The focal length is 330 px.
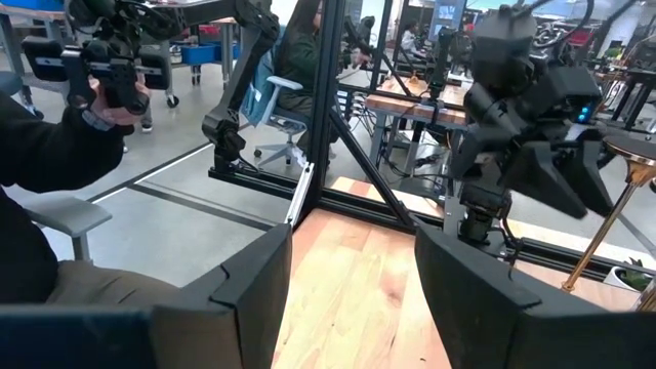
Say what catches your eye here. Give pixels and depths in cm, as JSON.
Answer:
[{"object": "seated person", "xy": [51, 185], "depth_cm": 55.9}]

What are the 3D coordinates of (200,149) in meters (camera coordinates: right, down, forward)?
(-1.110, -0.296, 2.932)

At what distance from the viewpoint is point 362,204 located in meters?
0.78

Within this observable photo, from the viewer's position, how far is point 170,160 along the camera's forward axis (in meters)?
2.66

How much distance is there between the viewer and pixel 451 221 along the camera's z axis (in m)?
0.73

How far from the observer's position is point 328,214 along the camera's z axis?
2.473 feet

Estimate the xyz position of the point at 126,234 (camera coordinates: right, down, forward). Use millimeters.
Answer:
(-1094, 283, 1812)

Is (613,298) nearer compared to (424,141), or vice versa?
(613,298)

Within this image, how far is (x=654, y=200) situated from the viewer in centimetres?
301.1

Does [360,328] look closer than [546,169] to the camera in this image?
No

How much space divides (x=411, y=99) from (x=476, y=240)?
1384 millimetres

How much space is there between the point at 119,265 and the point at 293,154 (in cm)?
151.4

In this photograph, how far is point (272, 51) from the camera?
7.629 ft

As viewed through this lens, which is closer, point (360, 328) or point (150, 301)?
point (360, 328)

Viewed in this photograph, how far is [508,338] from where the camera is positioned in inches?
2.43

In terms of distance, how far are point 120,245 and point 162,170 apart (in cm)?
90.5

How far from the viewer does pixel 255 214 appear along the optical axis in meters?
2.12

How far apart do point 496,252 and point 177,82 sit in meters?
5.07
